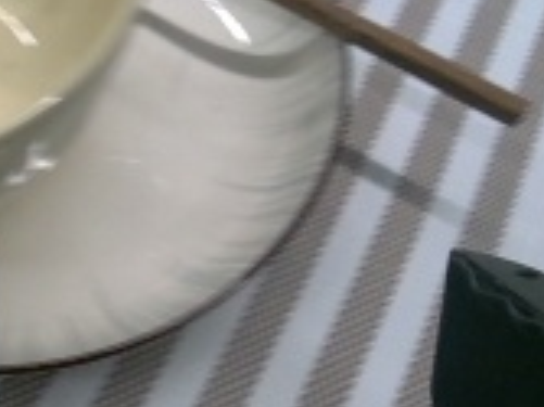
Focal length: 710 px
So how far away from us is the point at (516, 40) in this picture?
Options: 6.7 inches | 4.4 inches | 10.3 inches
10.3 inches
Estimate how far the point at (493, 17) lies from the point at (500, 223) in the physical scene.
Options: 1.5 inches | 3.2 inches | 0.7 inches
3.2 inches
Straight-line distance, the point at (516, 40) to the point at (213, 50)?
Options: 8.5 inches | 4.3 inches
4.3 inches
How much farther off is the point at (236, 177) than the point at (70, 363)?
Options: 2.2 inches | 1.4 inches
2.2 inches
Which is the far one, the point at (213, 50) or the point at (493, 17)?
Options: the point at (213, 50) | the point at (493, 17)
the point at (493, 17)
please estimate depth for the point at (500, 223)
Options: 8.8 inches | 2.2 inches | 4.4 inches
8.8 inches
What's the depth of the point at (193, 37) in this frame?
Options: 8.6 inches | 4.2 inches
8.6 inches
